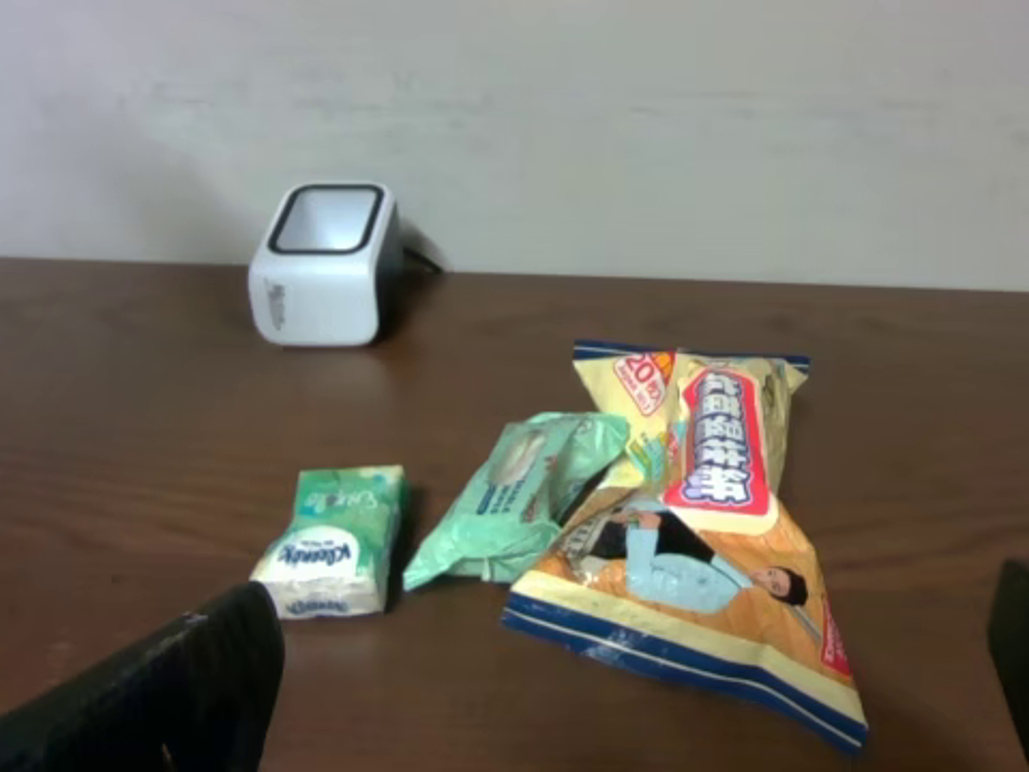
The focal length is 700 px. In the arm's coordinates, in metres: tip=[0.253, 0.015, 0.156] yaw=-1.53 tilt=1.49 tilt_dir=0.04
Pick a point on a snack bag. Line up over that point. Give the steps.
Snack bag: at (676, 588)
Where the gripper would land: below the image
Offset right in the image: about 0.021 m
Offset up in the image: about 0.127 m
Image right, in the arm's axes = (cos(yaw), sin(yaw)) = (cos(-1.53), sin(-1.53)) = (0.041, -0.999)
Image up, in the arm's axes = (-sin(yaw), cos(yaw)) = (0.999, 0.041)
Move = offset right * image right + offset up * image up = 0.021 * (0.041, -0.999) + 0.127 * (0.999, 0.041) = (0.128, -0.016) m
New position = tip + move = (0.253, 0.015) + (0.128, -0.016) = (0.381, -0.001) m
Distance to move = sqrt(0.128^2 + (-0.016)^2) = 0.129 m
Lined up to begin with (within 0.02 m)? 0.129 >= 0.02, so no
